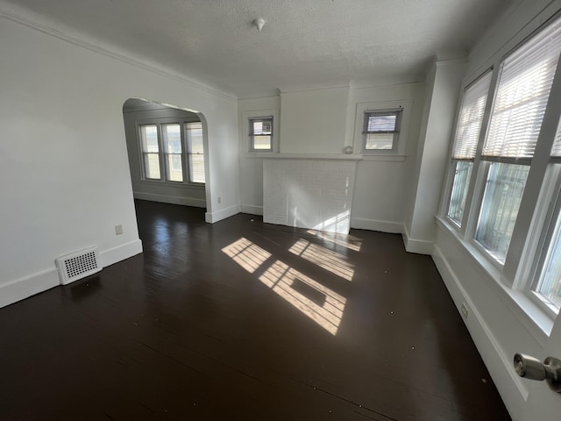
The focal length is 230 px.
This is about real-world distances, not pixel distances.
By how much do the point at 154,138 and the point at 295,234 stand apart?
468 cm

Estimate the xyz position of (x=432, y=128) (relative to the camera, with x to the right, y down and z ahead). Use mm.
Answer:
(1918, -1034, 2861)

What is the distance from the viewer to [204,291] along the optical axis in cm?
229

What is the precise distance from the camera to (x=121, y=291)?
227cm

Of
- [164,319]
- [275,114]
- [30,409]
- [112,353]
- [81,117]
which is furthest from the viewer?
[275,114]

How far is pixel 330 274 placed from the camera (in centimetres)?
265

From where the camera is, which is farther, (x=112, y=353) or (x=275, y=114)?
(x=275, y=114)

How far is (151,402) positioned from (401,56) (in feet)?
13.2

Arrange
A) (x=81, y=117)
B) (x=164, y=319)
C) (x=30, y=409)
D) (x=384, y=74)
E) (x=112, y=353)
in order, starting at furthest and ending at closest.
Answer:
(x=384, y=74) → (x=81, y=117) → (x=164, y=319) → (x=112, y=353) → (x=30, y=409)

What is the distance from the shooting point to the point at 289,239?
375cm

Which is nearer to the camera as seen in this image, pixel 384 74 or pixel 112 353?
pixel 112 353

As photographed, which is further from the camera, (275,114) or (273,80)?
(275,114)

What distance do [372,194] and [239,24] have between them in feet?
10.5

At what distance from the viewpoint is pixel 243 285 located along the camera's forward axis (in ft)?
7.88

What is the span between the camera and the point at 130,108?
5852 millimetres

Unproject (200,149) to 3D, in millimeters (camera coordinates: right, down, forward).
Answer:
(-1940, -1474, 5488)

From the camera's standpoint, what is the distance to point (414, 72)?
3303 mm

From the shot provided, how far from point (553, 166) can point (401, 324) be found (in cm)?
144

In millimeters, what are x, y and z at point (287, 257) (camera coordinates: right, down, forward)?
(89, 634, 3064)

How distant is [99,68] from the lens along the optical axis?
247 cm

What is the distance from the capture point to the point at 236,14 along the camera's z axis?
6.41ft

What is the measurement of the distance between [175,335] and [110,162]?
7.07 feet

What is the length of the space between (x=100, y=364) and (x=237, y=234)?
2.52 metres
